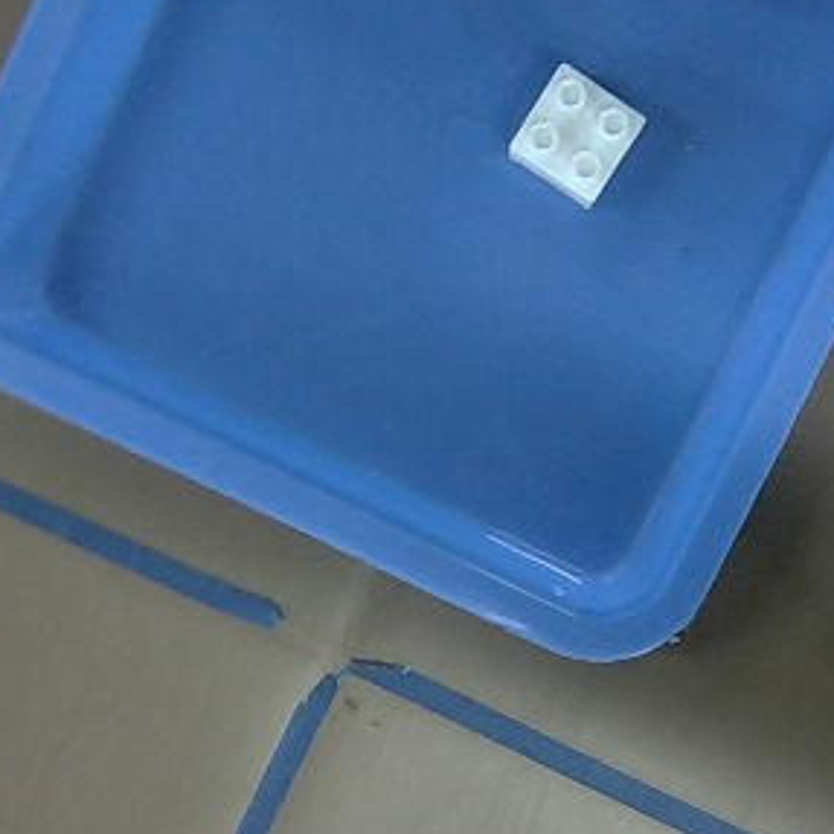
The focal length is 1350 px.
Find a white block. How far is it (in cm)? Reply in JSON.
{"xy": [576, 135], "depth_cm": 42.9}
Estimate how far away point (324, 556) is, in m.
0.458
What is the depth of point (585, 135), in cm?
42.9
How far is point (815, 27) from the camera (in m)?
0.448
